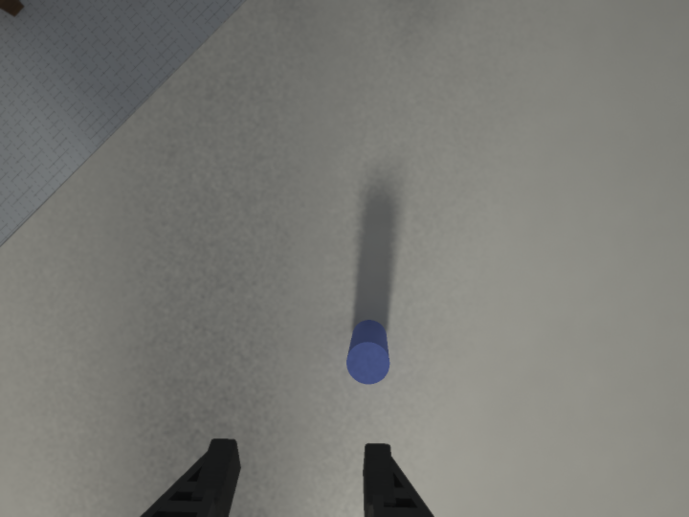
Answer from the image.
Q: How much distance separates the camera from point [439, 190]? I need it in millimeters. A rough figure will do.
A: 209 mm
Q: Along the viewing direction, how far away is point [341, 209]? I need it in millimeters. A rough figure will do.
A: 213 mm
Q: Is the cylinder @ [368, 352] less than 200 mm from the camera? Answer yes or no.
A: Yes
